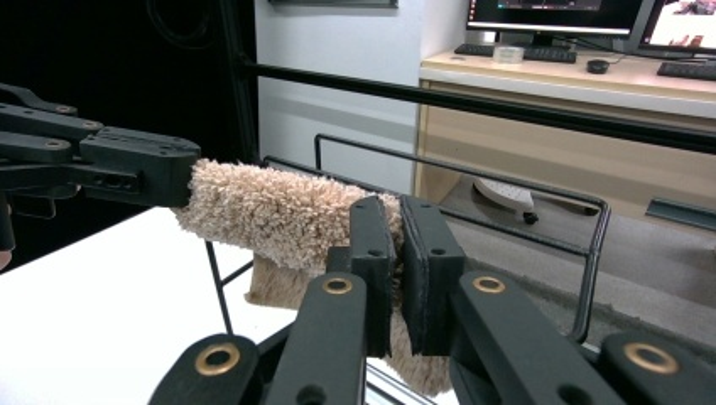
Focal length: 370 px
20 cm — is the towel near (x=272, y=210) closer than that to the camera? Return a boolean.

True

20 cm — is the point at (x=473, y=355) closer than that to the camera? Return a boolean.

True

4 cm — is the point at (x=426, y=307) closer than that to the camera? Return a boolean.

False

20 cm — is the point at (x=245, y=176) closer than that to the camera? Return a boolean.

True

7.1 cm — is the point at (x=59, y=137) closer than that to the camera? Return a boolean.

False

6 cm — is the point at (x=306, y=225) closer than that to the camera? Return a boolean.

False

